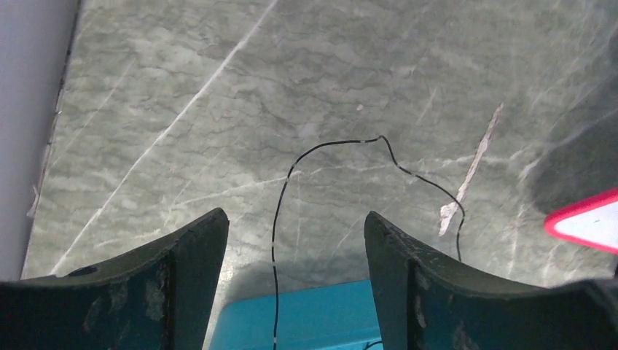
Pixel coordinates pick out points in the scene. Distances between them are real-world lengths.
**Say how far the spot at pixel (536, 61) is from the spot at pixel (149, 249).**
0.265 meters

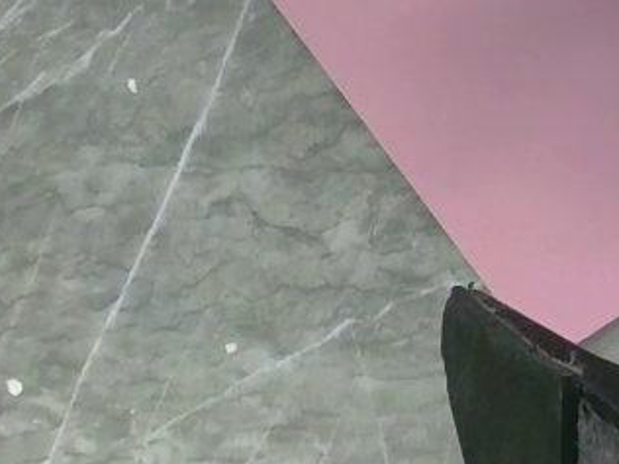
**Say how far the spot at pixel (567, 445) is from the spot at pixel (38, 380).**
0.276 meters

